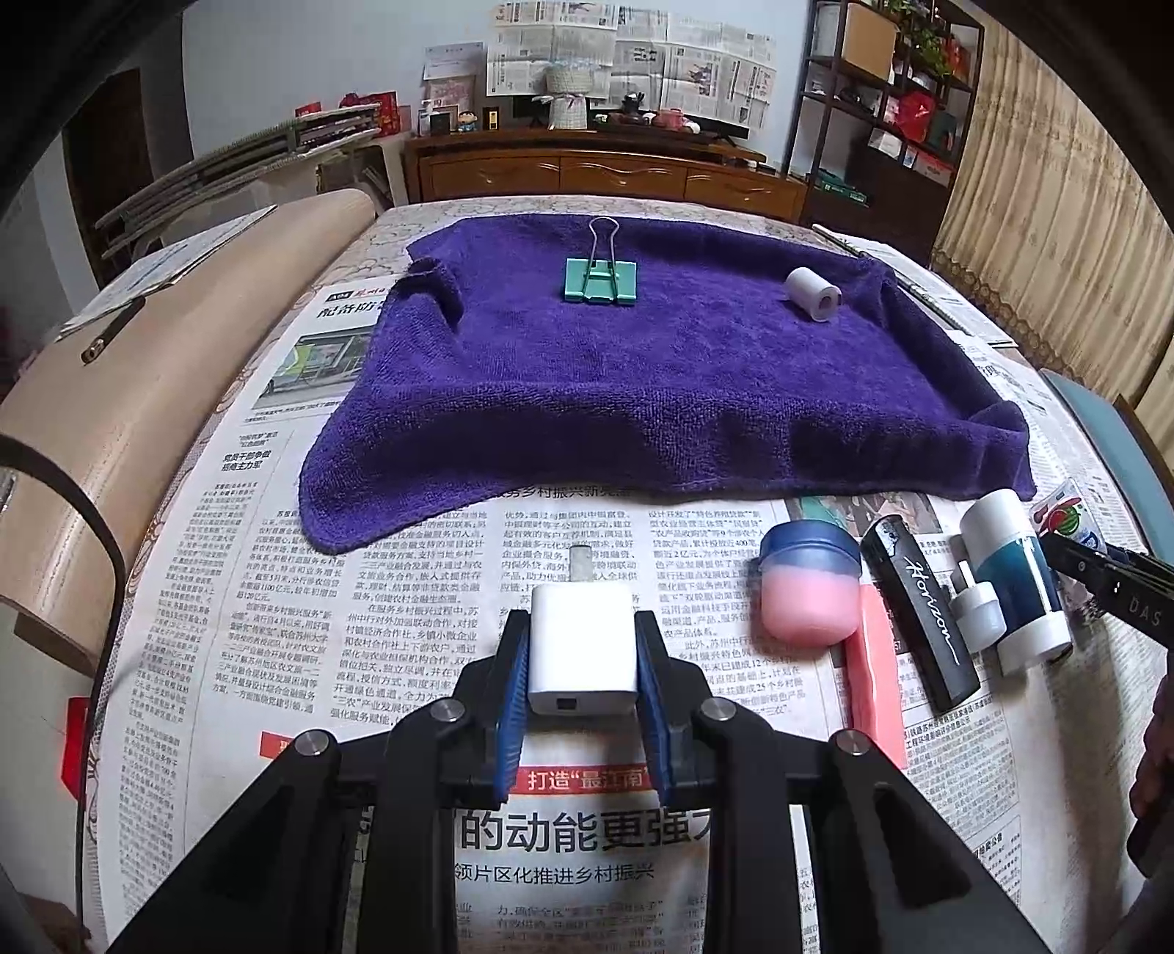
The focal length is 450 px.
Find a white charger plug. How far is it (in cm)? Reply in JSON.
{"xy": [582, 648], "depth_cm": 9.9}
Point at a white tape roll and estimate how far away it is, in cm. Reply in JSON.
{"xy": [813, 293], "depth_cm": 24.1}
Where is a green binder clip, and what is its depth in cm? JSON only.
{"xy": [601, 278], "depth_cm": 23.7}
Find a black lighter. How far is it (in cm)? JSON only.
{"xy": [921, 613], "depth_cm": 12.4}
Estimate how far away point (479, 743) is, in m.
0.070
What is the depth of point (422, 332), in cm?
17.0
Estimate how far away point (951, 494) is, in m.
0.170
